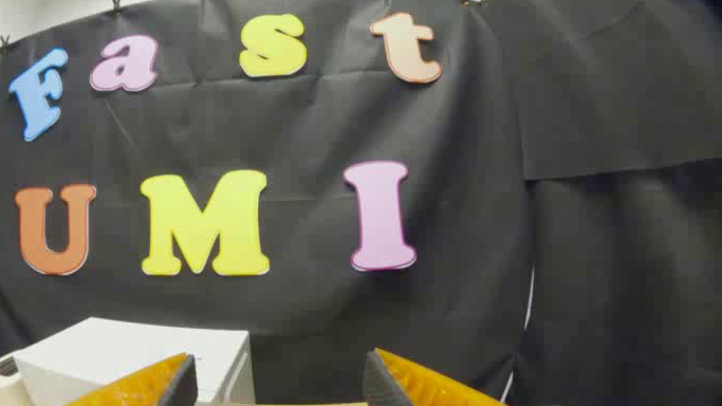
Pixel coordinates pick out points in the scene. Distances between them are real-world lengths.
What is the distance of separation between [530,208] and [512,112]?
30.2cm

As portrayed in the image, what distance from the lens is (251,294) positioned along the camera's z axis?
0.801 metres

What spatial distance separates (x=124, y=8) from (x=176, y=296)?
3.603 ft

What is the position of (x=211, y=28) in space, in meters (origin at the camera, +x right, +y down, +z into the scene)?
(-0.401, -0.615, 0.821)

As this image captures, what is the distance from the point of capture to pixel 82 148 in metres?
0.729

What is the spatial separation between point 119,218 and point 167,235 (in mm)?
152

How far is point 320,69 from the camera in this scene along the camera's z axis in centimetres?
86.7

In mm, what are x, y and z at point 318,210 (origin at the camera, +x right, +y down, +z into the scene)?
(-105, 22, 842)

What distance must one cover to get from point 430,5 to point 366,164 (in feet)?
2.151

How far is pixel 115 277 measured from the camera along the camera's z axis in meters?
0.723

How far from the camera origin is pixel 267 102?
33.22 inches

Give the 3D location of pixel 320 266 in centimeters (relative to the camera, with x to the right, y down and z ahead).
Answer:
(-9.7, 18.0, 82.3)

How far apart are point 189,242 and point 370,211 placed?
477 millimetres

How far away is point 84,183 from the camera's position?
724 millimetres

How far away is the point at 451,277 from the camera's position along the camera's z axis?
33.40 inches

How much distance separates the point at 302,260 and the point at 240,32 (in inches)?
30.17

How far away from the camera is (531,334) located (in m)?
0.814

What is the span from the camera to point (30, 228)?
667 mm
